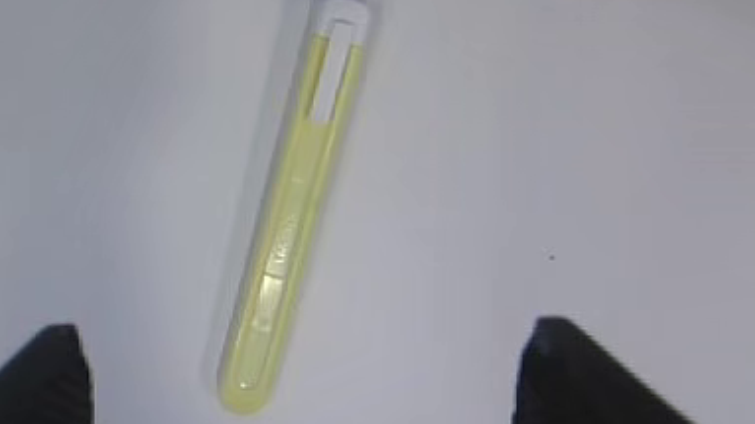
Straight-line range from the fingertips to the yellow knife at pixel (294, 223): 163 millimeters.
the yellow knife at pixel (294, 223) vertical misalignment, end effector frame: 65 millimeters down.
